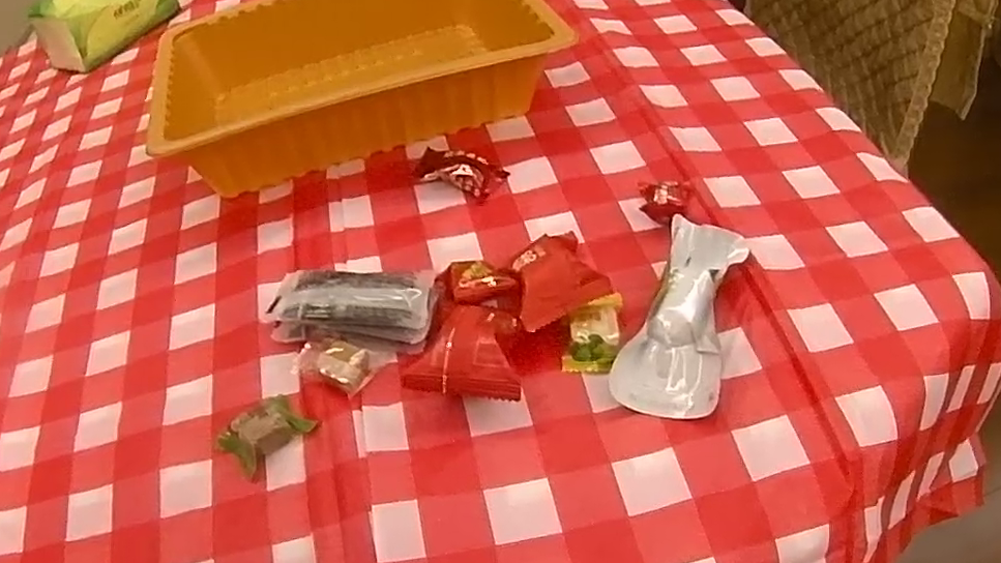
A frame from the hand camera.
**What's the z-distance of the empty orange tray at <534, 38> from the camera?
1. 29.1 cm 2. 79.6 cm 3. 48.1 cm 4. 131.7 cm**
3.

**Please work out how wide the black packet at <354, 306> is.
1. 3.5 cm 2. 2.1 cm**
1.

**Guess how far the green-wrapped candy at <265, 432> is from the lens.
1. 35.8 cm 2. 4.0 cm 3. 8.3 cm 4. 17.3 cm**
1.

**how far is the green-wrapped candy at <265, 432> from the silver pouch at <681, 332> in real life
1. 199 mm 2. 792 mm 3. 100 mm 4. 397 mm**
1.

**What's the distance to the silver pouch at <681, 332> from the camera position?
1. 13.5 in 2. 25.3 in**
1.

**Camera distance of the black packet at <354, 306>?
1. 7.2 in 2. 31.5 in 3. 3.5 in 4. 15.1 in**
4.

